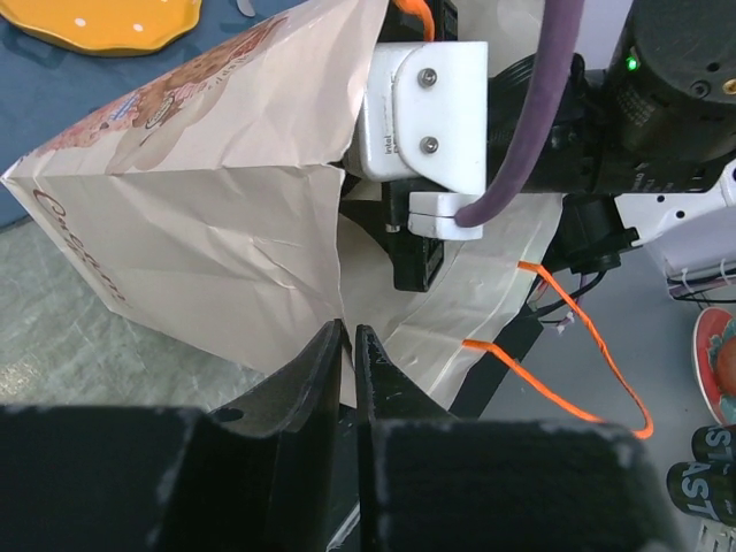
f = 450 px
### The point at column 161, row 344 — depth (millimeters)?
roughly 352mm

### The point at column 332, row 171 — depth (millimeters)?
roughly 127mm

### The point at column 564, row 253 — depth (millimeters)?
roughly 496mm

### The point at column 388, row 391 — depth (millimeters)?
roughly 88mm

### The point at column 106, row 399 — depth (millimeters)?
roughly 325mm

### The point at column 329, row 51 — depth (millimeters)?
roughly 142mm

